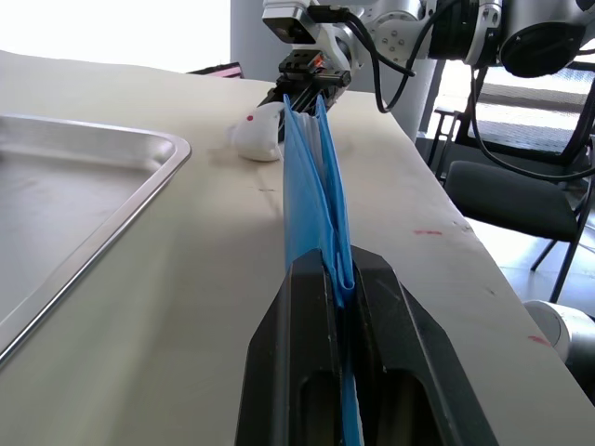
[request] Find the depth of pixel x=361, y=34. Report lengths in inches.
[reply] approximately 12.4 inches
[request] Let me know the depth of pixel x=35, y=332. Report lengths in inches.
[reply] approximately 6.2 inches
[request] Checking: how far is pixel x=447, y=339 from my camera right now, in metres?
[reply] approximately 0.065 metres
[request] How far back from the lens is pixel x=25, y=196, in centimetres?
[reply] approximately 25.4 centimetres
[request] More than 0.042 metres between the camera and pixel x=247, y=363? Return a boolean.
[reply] true
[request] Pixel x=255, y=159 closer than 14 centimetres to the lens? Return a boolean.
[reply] false
